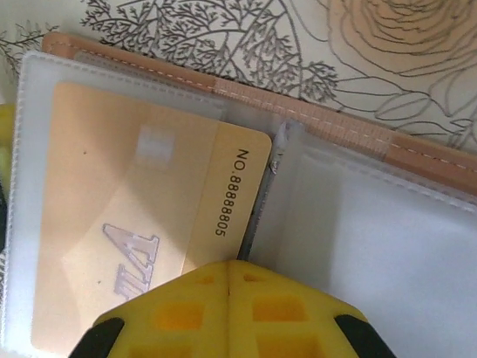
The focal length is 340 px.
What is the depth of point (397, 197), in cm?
7.4
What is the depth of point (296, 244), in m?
0.085
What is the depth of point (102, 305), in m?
0.104
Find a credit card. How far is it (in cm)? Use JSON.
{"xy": [153, 183], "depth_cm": 8.9}
